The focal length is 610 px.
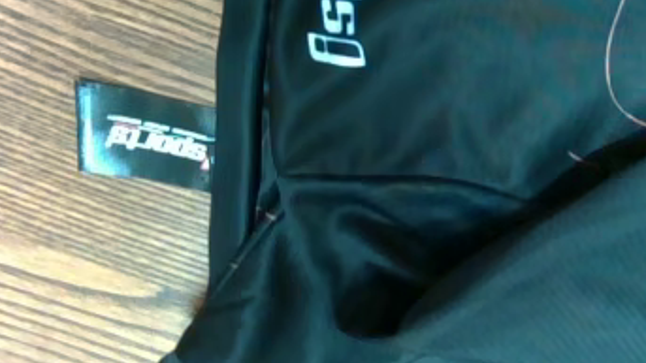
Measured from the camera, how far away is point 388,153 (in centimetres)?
17.6

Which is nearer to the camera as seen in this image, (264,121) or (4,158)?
(264,121)

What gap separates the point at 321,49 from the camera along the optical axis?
0.168 meters

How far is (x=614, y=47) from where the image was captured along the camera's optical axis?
0.473ft

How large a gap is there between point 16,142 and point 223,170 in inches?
2.85

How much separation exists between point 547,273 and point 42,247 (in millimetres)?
177

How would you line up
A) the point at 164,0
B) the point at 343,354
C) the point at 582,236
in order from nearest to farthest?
the point at 582,236, the point at 164,0, the point at 343,354

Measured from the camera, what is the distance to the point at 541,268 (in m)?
0.167

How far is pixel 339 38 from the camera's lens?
0.541 ft

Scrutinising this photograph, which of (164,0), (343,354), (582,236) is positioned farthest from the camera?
(343,354)

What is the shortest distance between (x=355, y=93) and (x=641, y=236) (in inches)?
3.50

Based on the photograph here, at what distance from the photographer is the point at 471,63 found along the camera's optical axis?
6.20 inches

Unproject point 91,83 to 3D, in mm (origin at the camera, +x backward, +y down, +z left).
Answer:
(-201, -29, 69)

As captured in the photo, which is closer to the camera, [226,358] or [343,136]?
[343,136]

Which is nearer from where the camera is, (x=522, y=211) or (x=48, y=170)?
(x=522, y=211)

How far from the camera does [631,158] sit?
0.156 m

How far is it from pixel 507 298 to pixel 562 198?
3.3cm

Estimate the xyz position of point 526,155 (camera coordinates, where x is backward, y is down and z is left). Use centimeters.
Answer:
(-16.3, -0.7, -5.6)

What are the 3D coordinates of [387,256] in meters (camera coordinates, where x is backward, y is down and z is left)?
(-0.188, 0.023, -0.020)

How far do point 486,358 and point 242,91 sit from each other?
0.108 m

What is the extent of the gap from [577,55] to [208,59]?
4.08 inches

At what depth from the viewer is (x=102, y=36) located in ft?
0.634

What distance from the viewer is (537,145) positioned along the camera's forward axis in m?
0.161
